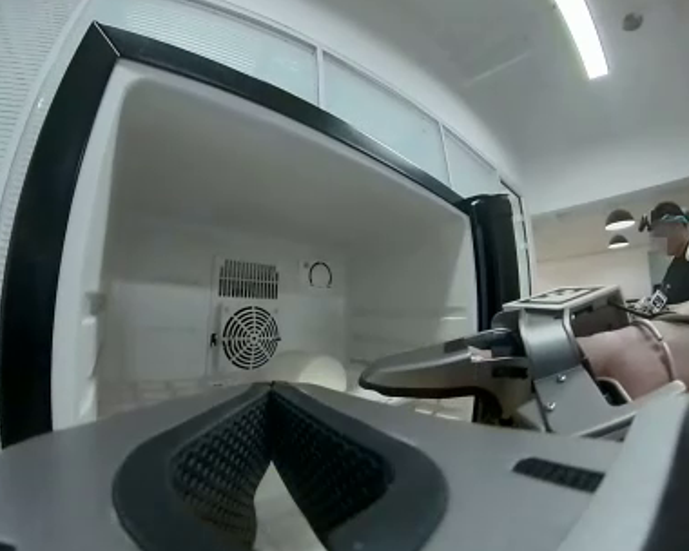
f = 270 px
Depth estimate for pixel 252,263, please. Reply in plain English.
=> About 334 mm.
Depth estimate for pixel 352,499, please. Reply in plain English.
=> About 72 mm.
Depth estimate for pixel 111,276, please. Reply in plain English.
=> About 211 mm.
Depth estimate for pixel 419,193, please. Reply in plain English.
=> About 244 mm.
